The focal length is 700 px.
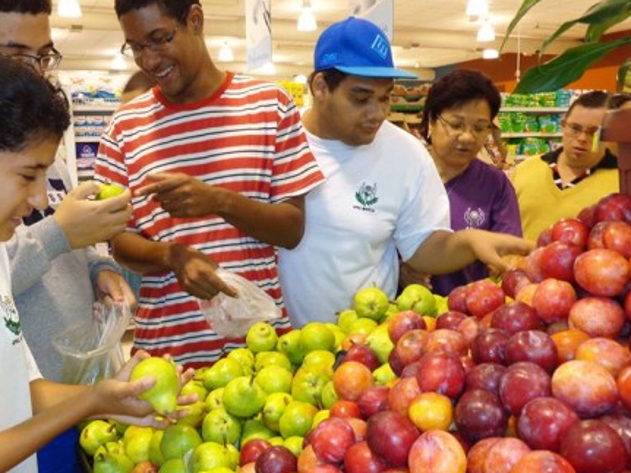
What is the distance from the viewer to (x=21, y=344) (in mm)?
1470

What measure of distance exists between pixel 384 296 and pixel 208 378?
1.82 ft

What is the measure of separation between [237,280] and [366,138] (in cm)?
77

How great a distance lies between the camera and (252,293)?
199cm

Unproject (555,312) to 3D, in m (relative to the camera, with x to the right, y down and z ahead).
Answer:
(0.40, 0.13, 1.19)

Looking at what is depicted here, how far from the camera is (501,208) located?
320 centimetres

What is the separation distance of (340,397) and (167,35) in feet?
3.95

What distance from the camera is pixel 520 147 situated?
10.3 m

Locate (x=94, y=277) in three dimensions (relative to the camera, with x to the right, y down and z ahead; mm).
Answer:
(-673, 124, 2088)

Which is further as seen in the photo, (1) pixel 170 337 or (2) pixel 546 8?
(2) pixel 546 8

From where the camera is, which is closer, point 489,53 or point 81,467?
point 81,467

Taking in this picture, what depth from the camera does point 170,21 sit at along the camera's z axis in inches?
80.2

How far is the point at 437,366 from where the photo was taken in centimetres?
111

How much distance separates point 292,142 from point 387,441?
139 cm

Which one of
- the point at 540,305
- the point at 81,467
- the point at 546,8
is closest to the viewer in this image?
the point at 540,305

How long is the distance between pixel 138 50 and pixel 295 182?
2.04ft

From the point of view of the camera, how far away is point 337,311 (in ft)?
8.04

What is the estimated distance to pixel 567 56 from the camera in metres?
1.41

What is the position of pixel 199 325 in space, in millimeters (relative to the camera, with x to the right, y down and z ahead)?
(-367, 284, 2194)

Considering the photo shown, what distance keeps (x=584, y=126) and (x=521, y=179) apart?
1.43 ft

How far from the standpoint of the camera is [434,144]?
328cm

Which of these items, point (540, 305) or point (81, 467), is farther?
point (81, 467)

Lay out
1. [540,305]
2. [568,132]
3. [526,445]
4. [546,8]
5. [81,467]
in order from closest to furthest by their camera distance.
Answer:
[526,445], [540,305], [81,467], [568,132], [546,8]
